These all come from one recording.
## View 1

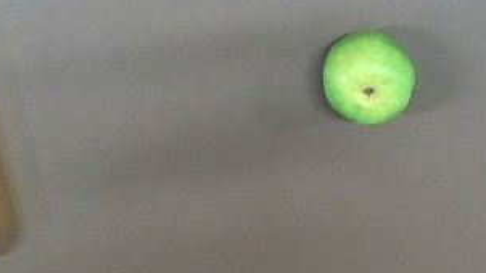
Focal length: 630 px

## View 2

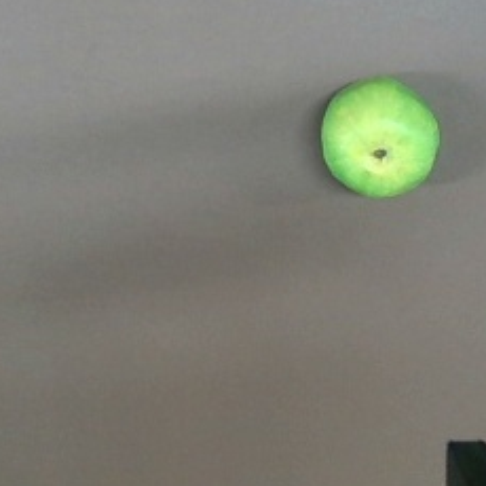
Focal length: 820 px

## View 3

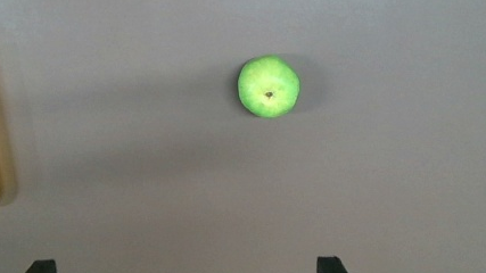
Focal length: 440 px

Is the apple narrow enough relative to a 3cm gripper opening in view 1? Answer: no
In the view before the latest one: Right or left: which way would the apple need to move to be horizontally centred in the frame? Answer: left
